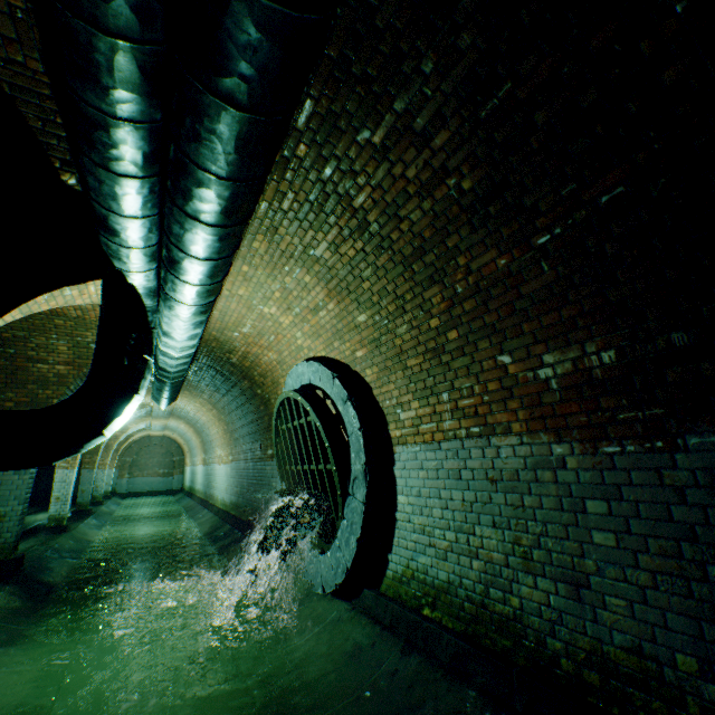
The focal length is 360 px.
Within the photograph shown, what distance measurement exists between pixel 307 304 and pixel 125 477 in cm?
3021

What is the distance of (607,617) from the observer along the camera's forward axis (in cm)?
220

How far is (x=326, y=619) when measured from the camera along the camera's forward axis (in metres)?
4.43

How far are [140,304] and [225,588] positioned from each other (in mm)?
5133

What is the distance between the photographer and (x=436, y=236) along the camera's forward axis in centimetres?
316

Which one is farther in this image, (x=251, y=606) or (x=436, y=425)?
(x=251, y=606)

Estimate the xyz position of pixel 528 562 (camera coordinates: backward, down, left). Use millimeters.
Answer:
(-2674, 1533, -1283)

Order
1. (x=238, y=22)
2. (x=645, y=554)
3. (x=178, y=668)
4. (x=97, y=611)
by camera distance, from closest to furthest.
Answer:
(x=238, y=22)
(x=645, y=554)
(x=178, y=668)
(x=97, y=611)

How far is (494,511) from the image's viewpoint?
117 inches

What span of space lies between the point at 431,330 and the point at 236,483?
34.0 feet

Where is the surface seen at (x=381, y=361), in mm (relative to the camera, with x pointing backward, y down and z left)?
(-4449, 49, -299)

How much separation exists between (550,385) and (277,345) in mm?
4858

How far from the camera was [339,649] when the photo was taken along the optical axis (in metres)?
3.83

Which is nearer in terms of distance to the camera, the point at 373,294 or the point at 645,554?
the point at 645,554

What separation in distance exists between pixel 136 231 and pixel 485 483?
380 centimetres

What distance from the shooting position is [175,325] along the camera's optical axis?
446 centimetres

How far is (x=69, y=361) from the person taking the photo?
7.09 metres

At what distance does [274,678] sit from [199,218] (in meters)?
4.35

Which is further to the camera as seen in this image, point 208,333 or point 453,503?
point 208,333

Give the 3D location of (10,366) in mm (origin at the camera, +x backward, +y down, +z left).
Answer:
(-6758, 180, 6557)

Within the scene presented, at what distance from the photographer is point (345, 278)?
4.25m

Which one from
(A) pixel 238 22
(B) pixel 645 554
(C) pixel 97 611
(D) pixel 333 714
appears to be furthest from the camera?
(C) pixel 97 611

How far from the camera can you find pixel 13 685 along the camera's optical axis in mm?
3615
